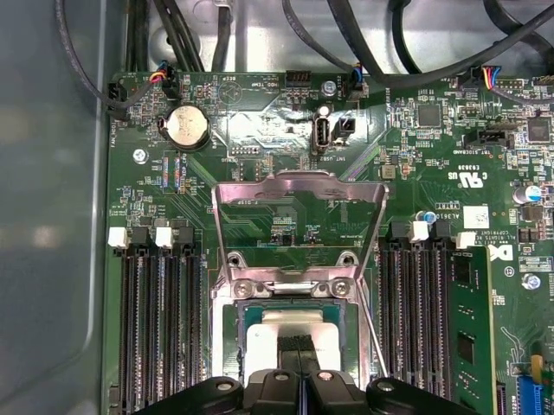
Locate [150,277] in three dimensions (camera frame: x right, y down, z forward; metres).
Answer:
(-0.059, 0.032, 0.162)

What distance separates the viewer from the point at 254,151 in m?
0.172

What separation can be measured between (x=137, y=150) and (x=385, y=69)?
5.54 inches

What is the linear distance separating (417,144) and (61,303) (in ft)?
0.582

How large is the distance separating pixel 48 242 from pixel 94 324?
0.169 feet

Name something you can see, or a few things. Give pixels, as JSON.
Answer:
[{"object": "cover", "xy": [299, 185]}]

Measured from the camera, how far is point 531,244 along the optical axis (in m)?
0.173

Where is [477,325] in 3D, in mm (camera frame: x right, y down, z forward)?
(86, 49, 144)

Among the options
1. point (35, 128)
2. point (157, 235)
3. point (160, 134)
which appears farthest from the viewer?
point (160, 134)

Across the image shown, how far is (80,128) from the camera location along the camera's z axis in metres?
0.151

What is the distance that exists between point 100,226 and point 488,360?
180 mm

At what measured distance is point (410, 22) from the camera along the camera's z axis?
0.194 meters

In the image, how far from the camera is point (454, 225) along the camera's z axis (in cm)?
17.2

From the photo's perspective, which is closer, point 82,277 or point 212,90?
point 82,277

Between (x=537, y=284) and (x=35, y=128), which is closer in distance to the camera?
(x=35, y=128)

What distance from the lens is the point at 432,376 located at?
0.163m

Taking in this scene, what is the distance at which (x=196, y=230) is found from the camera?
168 millimetres

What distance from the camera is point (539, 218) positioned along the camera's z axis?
0.557 ft
